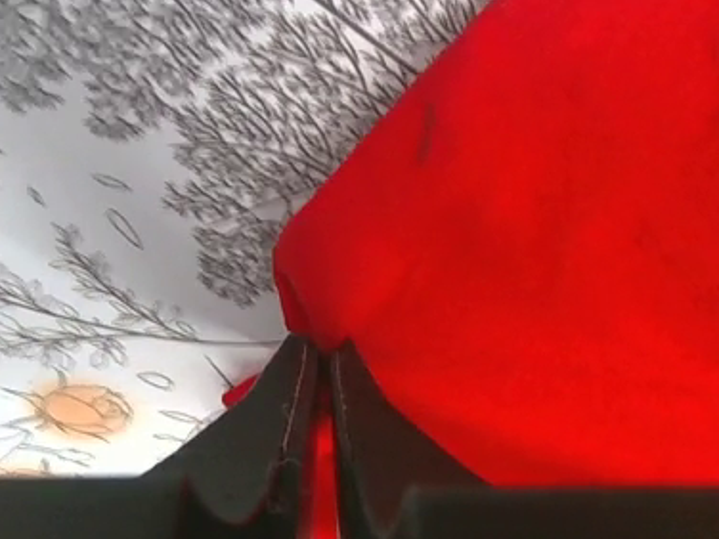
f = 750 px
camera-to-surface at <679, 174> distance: 0.125 metres
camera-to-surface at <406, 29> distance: 0.112 metres
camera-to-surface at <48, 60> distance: 0.114 metres
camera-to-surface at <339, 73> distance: 0.116 metres
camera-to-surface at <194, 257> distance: 0.138 metres
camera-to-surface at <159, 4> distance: 0.109 metres
